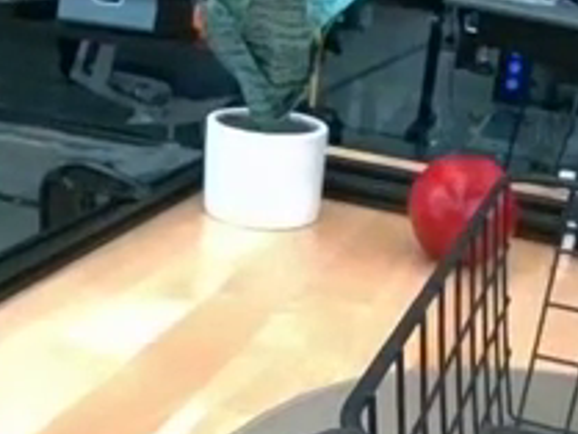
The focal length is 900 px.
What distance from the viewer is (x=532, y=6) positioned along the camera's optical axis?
1193 millimetres

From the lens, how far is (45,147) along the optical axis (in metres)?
3.826

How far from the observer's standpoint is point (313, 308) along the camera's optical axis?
0.566 m

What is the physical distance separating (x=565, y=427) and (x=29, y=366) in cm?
27.7

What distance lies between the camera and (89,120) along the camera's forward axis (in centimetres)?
370.0

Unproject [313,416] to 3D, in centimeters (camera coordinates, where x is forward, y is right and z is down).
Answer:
(43.8, 1.3, 9.9)

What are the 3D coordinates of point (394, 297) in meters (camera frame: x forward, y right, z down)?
(0.594, 0.071, 0.054)

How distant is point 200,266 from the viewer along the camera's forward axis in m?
0.618

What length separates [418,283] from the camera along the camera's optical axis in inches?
24.69

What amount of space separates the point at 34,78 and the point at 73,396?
11.311 ft

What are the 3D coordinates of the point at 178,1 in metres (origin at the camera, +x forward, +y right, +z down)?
(2.061, -0.240, -0.470)

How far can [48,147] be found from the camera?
381.8cm

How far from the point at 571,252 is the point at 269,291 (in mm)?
277

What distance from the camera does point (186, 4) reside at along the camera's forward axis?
2.062m

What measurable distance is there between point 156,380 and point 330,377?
3.66 inches

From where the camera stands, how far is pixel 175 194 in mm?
738

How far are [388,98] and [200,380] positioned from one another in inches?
121.93

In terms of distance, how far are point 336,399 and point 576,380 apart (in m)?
0.147
